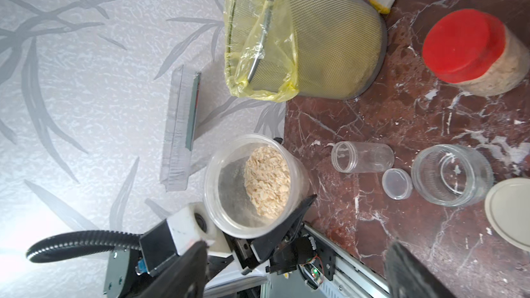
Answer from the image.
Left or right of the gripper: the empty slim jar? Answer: Right, I think.
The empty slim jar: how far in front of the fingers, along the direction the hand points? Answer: The empty slim jar is 10.1 inches ahead.
